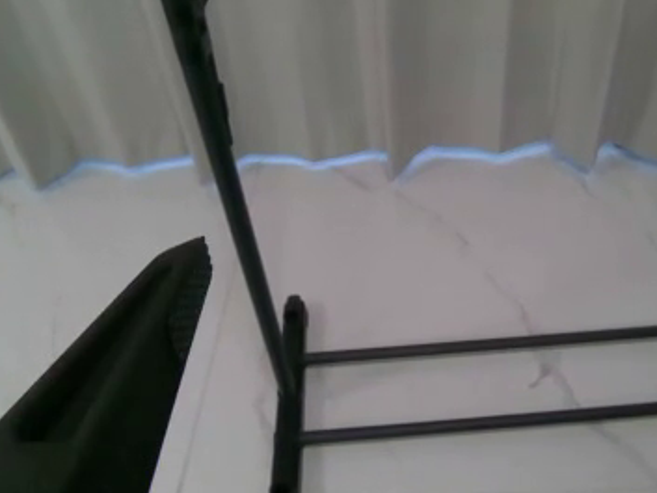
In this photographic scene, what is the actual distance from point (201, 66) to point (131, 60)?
2.776ft

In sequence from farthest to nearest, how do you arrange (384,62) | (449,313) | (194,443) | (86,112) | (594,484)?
(86,112) → (384,62) → (449,313) → (194,443) → (594,484)

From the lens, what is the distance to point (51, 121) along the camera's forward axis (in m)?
1.404

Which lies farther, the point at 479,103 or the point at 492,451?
the point at 479,103

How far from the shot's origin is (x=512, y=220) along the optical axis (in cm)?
118.9

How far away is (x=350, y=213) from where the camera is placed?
126.1 cm

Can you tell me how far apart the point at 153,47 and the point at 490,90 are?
0.688m

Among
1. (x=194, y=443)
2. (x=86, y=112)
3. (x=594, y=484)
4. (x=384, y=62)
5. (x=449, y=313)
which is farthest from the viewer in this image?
(x=86, y=112)

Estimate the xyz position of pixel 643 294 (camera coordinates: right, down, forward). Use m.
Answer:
(0.555, 0.085, 0.999)

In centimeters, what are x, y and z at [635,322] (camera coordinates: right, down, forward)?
(51.9, 12.9, 95.6)

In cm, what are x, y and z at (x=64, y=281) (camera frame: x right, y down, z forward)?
(-49.1, 6.9, 118.4)

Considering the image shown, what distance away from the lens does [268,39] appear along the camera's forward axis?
4.100ft

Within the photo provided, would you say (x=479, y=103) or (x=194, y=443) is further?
(x=479, y=103)

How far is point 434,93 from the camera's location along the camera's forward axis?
128.3 centimetres

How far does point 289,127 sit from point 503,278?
598 millimetres

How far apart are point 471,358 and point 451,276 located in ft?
0.637

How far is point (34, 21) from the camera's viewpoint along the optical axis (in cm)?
127.6

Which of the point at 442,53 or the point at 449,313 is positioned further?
the point at 442,53

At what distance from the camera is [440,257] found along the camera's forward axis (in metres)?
1.129

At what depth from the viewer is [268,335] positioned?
2.472ft

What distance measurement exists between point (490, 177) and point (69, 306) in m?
0.881

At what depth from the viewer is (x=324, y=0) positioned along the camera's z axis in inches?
46.56

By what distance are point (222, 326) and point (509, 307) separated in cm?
49.7
